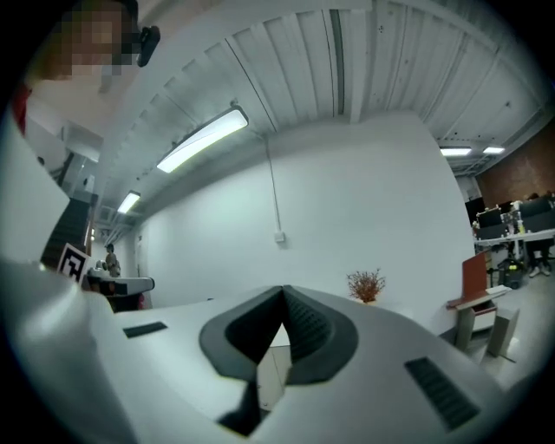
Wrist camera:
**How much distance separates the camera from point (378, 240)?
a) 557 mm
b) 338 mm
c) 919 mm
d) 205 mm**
c

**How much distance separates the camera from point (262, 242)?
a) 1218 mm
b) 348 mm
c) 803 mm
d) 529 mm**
a

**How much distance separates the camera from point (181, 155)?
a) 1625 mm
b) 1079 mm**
b

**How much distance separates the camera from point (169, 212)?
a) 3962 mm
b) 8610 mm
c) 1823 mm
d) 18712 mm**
c

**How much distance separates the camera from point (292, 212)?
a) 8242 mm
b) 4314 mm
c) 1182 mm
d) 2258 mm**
c

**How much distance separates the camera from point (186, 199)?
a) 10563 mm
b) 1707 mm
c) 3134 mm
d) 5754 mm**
b

